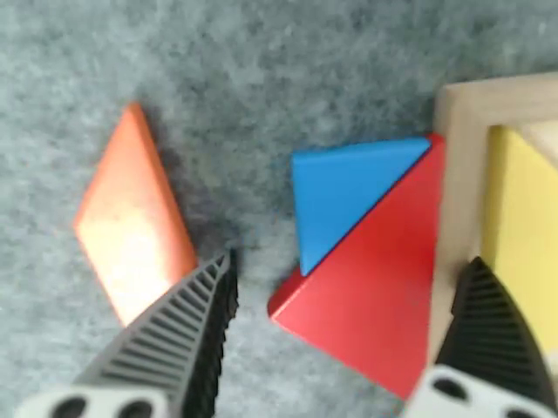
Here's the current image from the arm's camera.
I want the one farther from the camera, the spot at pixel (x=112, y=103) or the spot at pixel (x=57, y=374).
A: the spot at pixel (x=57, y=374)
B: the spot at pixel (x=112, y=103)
A
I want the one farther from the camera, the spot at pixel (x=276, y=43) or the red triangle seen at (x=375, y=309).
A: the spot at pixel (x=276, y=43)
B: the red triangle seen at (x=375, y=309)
B
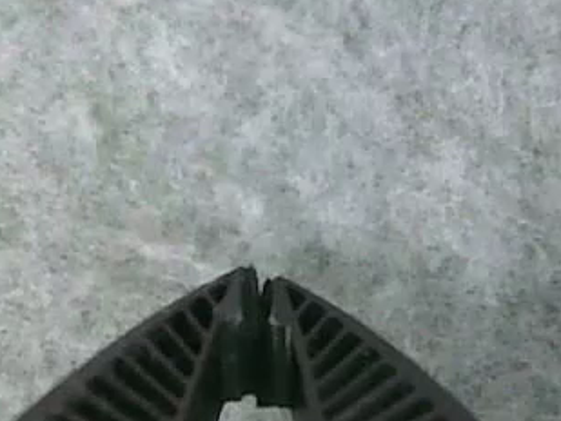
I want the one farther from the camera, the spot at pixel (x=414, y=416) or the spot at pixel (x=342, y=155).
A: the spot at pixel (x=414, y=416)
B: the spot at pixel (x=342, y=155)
B
